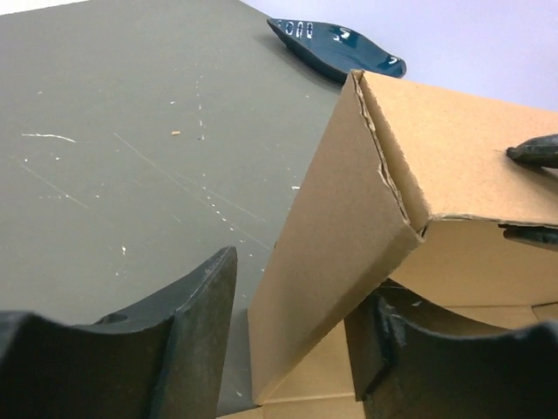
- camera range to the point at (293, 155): 14 in
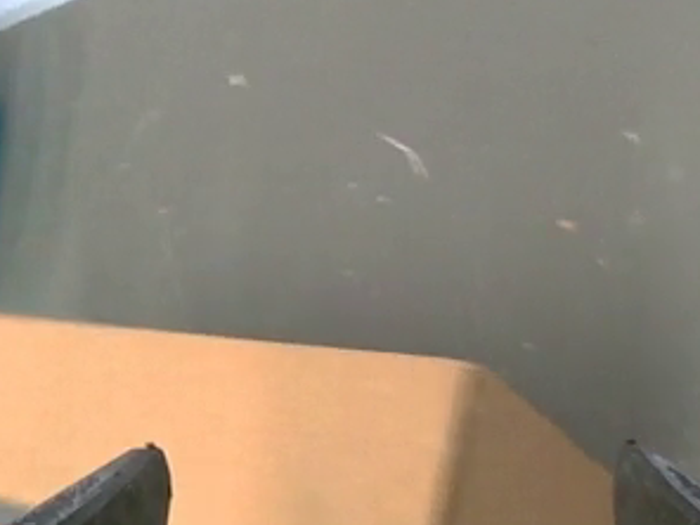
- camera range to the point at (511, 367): 17 in
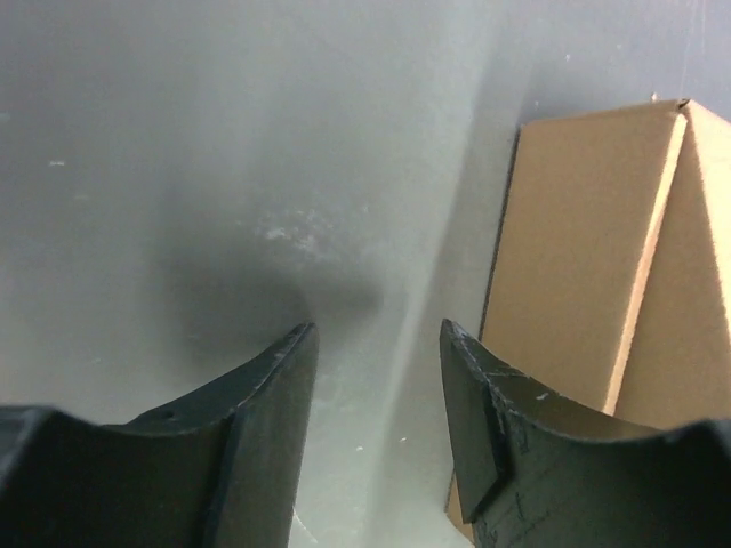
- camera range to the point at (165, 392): 5 in
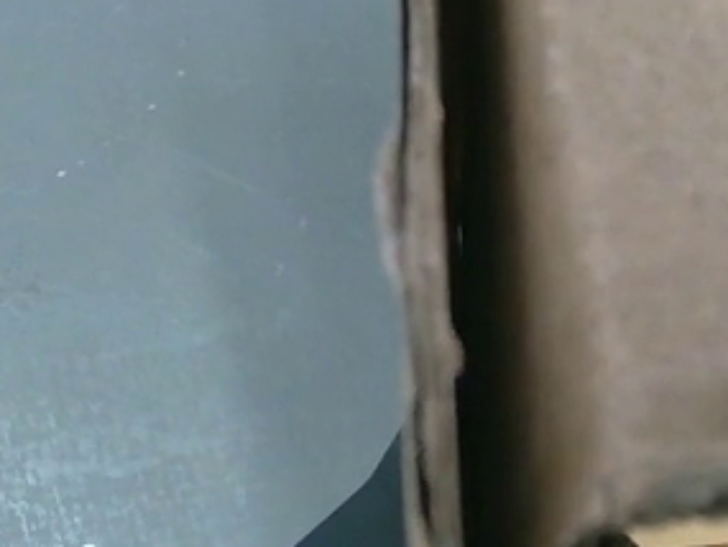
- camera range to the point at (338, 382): 8 in
